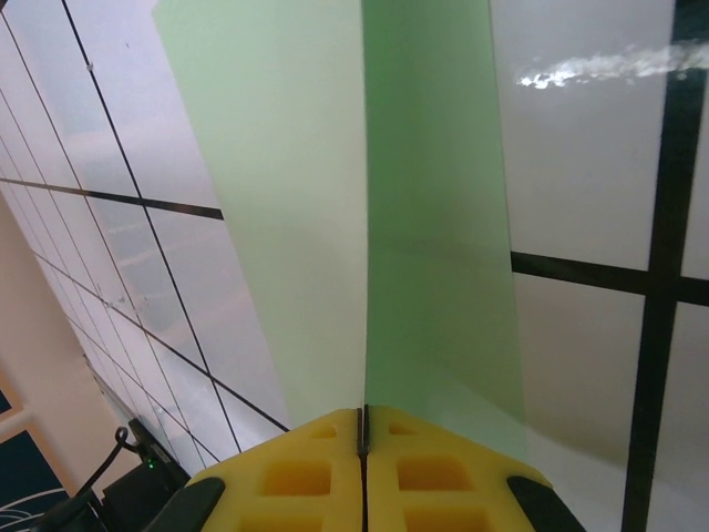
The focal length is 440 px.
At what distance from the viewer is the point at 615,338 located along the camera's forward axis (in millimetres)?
70

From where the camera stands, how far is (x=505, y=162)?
0.071 metres

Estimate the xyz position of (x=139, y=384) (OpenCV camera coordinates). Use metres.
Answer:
(-0.212, 0.112, 0.429)

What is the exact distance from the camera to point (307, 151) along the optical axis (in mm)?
103

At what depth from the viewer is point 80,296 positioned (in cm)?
45.3

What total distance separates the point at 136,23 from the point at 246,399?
161 mm

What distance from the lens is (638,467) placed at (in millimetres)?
77

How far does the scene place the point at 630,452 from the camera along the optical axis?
0.077 m

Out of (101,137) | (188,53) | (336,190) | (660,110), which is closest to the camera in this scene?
(660,110)

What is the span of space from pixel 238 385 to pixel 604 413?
171 millimetres

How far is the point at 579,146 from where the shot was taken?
6.2 centimetres

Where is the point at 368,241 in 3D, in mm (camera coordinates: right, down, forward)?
(3, -7, 98)

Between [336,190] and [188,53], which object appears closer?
[336,190]

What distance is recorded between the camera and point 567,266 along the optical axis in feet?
0.232

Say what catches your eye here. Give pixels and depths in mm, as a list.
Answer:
- paper [299, 200]: 113 mm
- table [598, 166]: 61 mm

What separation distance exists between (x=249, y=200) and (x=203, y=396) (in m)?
0.182

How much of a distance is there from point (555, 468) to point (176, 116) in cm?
14.5

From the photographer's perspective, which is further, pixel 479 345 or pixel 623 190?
pixel 479 345
